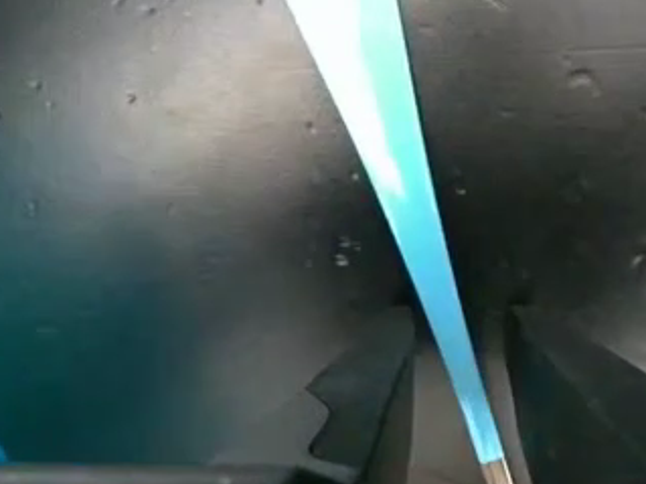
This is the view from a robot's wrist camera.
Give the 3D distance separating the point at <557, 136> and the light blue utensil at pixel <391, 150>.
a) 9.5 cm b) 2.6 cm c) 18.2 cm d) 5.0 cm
b
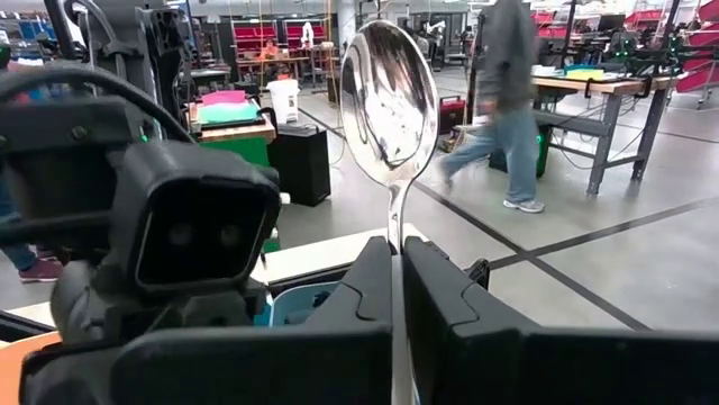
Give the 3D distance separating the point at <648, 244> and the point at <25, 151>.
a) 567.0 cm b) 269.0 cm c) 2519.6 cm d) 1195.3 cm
b
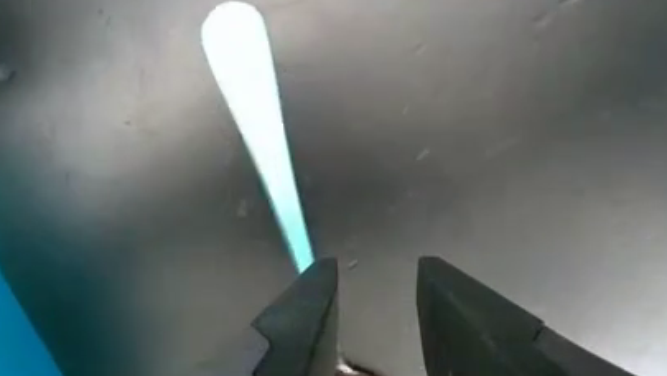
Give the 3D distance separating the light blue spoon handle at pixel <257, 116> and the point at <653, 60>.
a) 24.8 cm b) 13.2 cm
b
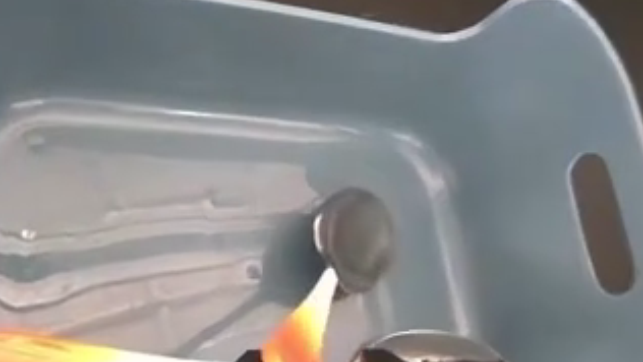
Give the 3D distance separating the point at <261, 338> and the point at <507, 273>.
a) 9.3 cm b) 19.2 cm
a
